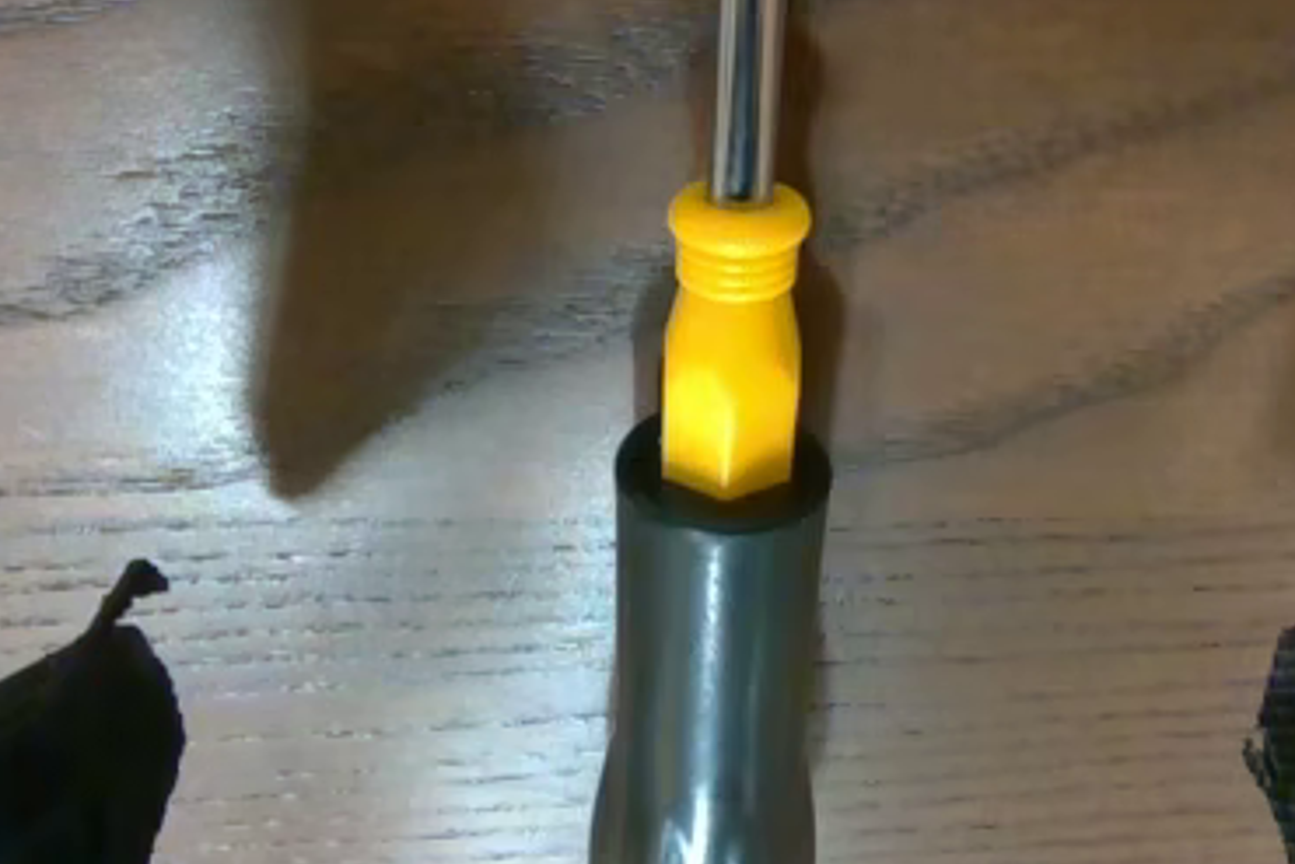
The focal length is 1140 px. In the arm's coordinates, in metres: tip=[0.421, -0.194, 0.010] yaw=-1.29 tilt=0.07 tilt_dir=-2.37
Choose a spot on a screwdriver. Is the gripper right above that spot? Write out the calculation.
Screwdriver: at (705, 837)
Going straight down, the gripper lands at: (703, 691)
Error right in the picture ≈ 0.000 m
Error up in the picture ≈ -0.020 m
Picture right, in the arm's axes = (cos(yaw), sin(yaw)) = (cos(-1.29), sin(-1.29)) = (0.277, -0.961)
Picture up, in the arm's axes = (-sin(yaw), cos(yaw)) = (0.961, 0.277)
Move = error right × picture right + error up × picture up = 0.000 × (0.277, -0.961) + (-0.020) × (0.961, 0.277) = (-0.019, -0.006) m
New position = tip + move = (0.421, -0.194) + (-0.019, -0.006) = (0.402, -0.200) m
Length of the move = √((-0.019)² + (-0.006)²) = 0.01992 m
Lined up (within 0.02 m)? 0.01992 < 0.02, so yes
